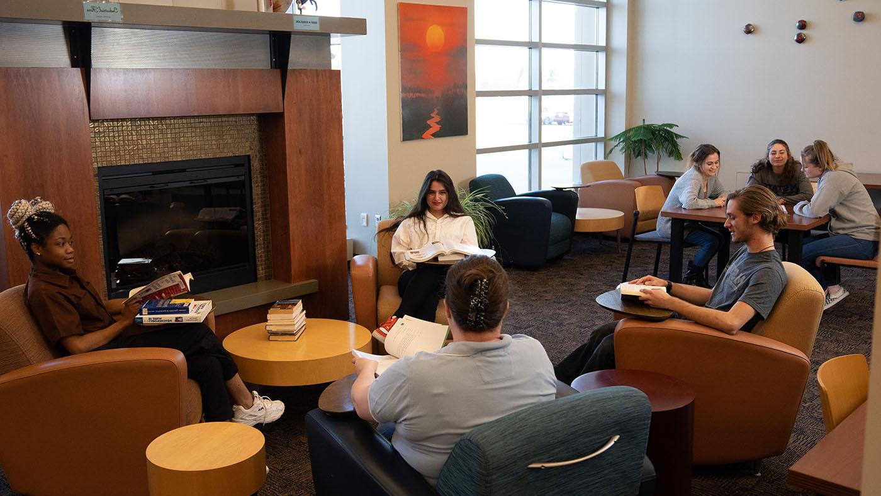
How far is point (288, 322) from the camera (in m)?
3.760
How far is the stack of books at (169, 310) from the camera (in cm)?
326.6
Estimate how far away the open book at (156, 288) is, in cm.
334.6
